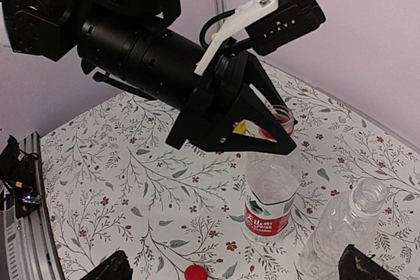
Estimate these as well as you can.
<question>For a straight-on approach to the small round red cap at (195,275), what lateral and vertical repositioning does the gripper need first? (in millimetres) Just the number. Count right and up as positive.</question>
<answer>[-52, -222]</answer>
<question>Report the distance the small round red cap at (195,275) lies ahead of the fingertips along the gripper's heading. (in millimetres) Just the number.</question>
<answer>138</answer>
